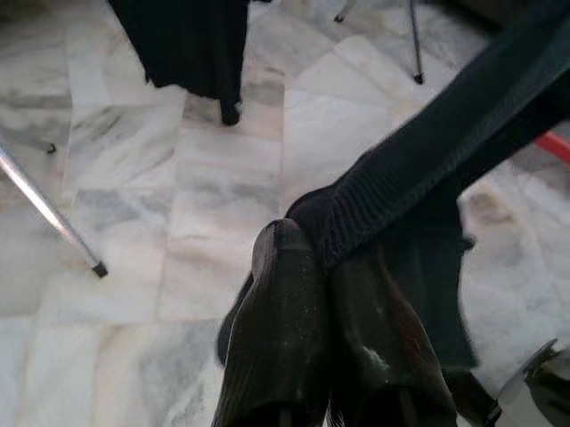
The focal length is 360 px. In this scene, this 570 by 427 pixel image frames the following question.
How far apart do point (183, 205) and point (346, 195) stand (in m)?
0.896

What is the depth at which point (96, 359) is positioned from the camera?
751mm

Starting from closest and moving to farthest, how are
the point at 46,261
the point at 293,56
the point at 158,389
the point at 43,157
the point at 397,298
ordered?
the point at 397,298, the point at 158,389, the point at 46,261, the point at 43,157, the point at 293,56

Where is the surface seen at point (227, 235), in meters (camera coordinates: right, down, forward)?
(-0.153, 0.059, 0.888)

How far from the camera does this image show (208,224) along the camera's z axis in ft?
2.960

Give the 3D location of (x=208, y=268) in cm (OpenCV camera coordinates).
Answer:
(-19.1, 13.4, 84.9)

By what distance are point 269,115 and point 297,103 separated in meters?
0.097

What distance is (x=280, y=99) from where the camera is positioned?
3.644 feet

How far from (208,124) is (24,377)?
75.0 cm

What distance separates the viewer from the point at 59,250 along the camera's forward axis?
866mm

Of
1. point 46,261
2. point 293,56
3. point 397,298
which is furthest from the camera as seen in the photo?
point 293,56

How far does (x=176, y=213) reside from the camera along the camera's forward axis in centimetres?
91.7

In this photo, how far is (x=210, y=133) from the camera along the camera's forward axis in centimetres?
104.3

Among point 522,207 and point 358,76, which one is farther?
point 358,76

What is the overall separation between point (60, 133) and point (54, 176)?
15.7 centimetres

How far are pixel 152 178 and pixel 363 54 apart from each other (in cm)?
80.4

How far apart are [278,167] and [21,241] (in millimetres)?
670

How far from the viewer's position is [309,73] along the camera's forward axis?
1.170 meters

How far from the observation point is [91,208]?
3.032ft

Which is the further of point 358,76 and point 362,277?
point 358,76

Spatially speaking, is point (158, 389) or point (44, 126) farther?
point (44, 126)

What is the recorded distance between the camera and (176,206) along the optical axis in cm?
92.5

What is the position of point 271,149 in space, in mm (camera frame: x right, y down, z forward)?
(-51, -175, 1013)
